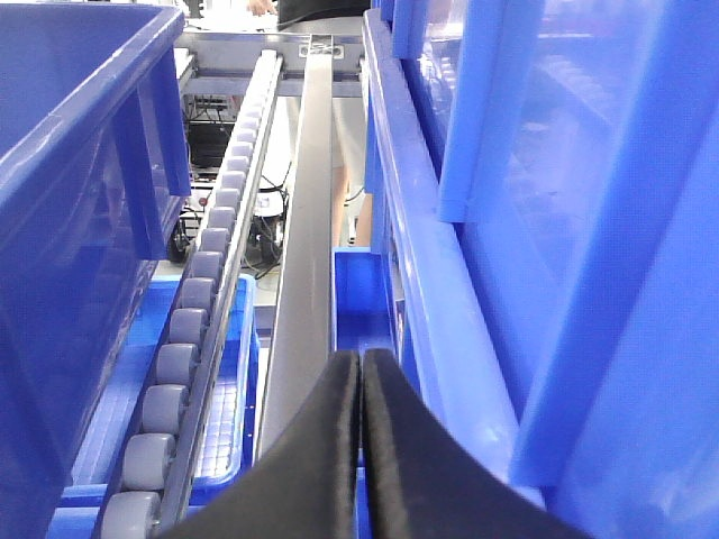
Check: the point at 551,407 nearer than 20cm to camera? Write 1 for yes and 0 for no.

1

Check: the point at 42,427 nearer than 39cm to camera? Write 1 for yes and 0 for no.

1

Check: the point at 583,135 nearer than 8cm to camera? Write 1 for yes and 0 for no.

0

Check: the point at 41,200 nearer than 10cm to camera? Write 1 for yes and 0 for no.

0

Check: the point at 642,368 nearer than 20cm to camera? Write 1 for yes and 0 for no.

1

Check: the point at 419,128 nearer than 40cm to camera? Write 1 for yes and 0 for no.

1

